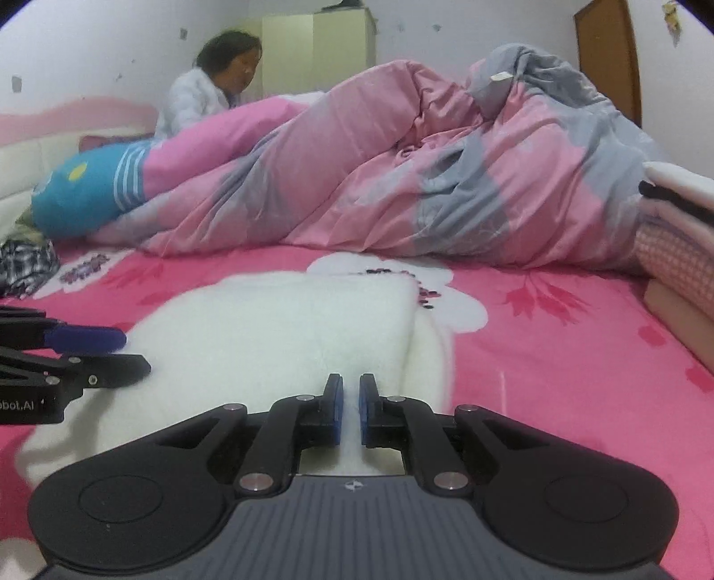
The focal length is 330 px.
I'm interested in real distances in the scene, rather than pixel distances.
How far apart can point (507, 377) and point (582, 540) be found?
208 mm

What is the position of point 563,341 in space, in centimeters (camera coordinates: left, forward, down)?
(-19.6, 26.7, 3.3)

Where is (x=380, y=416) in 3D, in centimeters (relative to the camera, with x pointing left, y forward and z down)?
(-0.8, 9.4, 3.2)

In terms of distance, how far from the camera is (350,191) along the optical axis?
48.8cm

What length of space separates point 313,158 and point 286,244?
0.479ft

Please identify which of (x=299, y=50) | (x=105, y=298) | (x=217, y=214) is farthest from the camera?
(x=299, y=50)

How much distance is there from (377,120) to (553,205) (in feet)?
1.018

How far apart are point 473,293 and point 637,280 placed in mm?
313

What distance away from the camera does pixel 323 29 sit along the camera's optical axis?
160.0 centimetres

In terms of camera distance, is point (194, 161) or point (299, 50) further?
point (299, 50)

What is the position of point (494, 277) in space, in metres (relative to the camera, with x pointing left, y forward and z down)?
(-0.182, 0.403, -0.037)

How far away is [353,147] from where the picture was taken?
49.2 cm

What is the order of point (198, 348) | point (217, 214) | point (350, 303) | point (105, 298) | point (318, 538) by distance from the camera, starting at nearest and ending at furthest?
point (318, 538) < point (198, 348) < point (350, 303) < point (105, 298) < point (217, 214)

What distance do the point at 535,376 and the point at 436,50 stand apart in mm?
2603

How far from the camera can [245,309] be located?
19.5cm

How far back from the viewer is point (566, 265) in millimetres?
430

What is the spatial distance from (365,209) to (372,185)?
0.130ft

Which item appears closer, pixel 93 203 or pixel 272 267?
pixel 272 267

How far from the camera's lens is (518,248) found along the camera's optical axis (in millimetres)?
409

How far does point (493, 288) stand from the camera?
1.242 feet

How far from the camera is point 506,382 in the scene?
0.221 metres

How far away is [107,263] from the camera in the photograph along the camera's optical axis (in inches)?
20.86

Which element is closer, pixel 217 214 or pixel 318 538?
pixel 318 538
